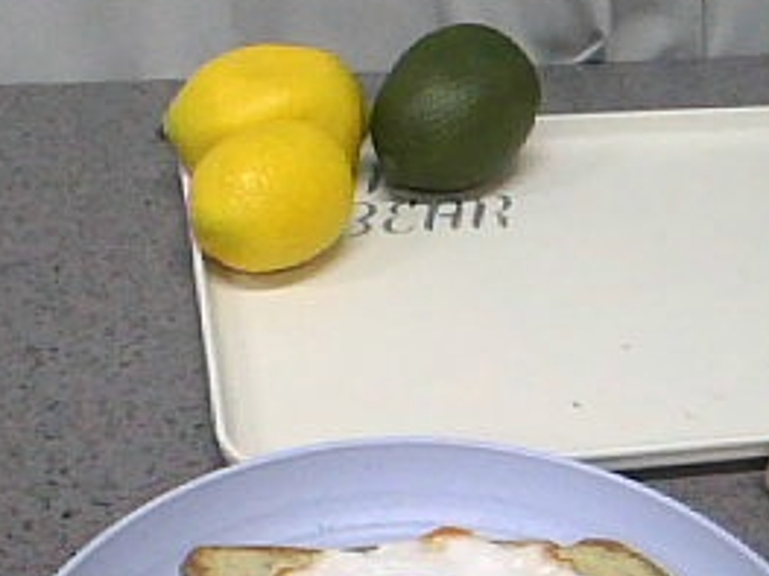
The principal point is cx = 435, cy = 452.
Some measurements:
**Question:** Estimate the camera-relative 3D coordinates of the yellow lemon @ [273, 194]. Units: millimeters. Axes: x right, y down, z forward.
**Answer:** [-62, -99, 551]

